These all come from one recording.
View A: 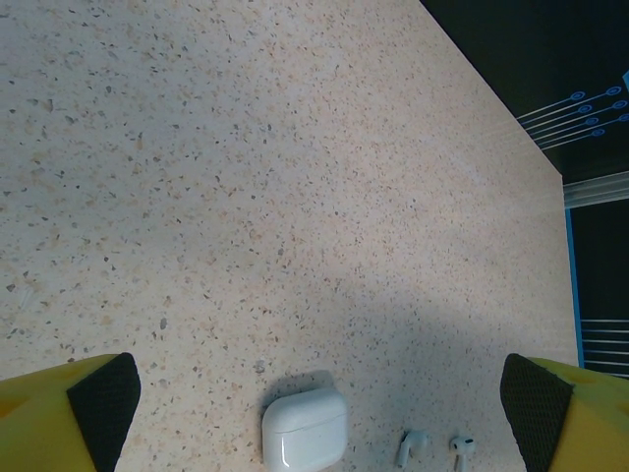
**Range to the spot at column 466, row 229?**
43.2 cm.

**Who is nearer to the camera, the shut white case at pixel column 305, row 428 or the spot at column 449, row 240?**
It looks like the shut white case at pixel column 305, row 428 is nearer.

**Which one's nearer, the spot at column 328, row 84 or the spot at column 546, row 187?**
The spot at column 328, row 84.

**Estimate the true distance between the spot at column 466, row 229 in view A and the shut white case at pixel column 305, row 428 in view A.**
approx 30.4 cm

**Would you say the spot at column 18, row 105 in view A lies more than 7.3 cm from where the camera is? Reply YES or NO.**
YES

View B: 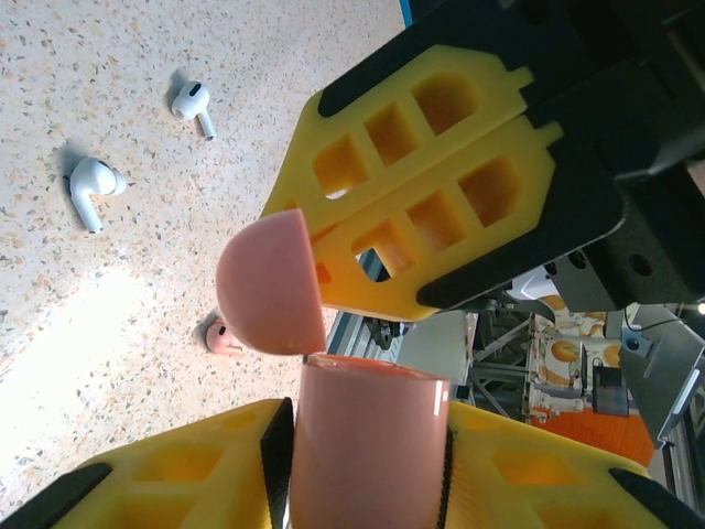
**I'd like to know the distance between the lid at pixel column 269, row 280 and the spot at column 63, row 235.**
roughly 17.1 cm

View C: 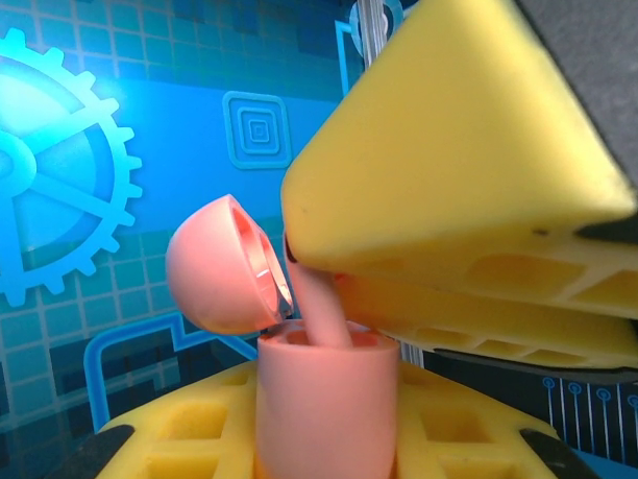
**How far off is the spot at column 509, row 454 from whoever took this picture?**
The spot at column 509, row 454 sits about 5.4 cm away.

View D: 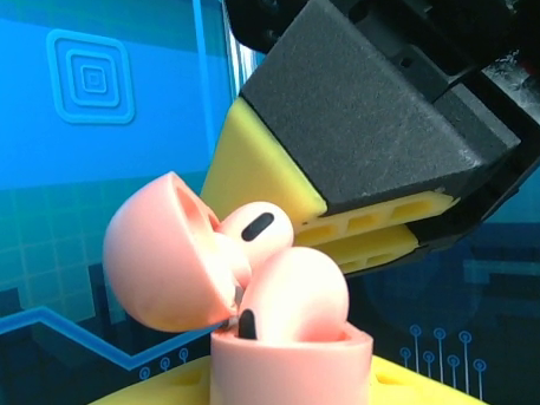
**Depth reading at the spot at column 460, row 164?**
It's about 9.4 cm away.

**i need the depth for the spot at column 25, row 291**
53.0 cm from the camera.

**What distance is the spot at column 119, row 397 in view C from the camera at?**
Depth: 47.5 cm.

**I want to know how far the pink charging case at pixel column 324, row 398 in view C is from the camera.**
5.0 cm or so.

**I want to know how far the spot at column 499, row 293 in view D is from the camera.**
60.7 cm, roughly.

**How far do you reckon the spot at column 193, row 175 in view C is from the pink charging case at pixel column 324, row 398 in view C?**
Roughly 53.8 cm in a straight line.

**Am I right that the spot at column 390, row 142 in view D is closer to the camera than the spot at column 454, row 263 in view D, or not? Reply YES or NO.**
YES

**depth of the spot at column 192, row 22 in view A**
Roughly 22.9 cm from the viewpoint.

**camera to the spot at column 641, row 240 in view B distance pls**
9.9 cm.

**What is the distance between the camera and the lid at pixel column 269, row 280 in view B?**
5.7 cm.

